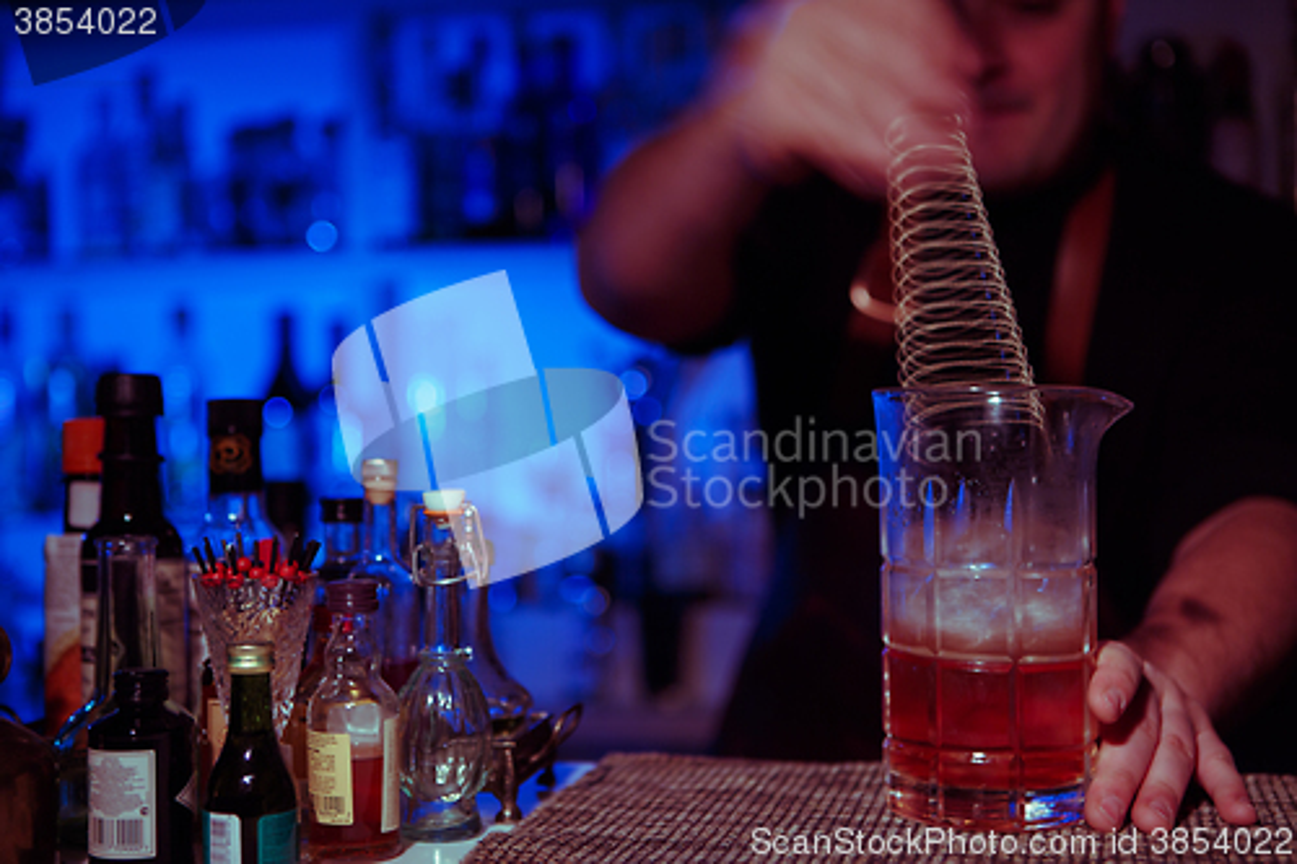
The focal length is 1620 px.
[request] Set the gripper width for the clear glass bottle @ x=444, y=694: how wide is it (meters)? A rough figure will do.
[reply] 0.03 meters
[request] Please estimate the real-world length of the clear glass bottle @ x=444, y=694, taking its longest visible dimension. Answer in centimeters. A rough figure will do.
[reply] 15 centimeters
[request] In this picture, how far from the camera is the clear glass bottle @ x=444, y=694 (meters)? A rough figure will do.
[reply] 0.69 meters
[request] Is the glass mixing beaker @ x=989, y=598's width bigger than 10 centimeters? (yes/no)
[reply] No
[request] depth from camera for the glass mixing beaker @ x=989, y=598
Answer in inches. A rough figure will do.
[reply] 26 inches
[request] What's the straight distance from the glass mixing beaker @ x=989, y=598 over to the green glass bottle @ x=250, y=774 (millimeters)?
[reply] 303 millimeters
